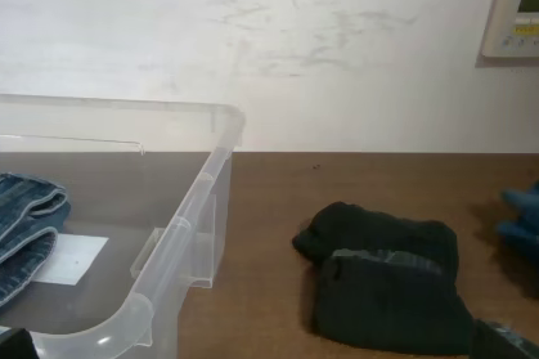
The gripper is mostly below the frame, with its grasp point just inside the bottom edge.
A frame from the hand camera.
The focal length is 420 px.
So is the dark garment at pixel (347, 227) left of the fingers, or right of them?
The dark garment at pixel (347, 227) is positioned to the gripper's right.

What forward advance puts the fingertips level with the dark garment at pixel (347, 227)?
The axial distance from the jaws to the dark garment at pixel (347, 227) is 10.7 inches.

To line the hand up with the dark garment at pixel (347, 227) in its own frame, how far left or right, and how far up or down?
To line the gripper up with the dark garment at pixel (347, 227) in its own frame, it should move 4.1 inches to the right and 4.5 inches down.

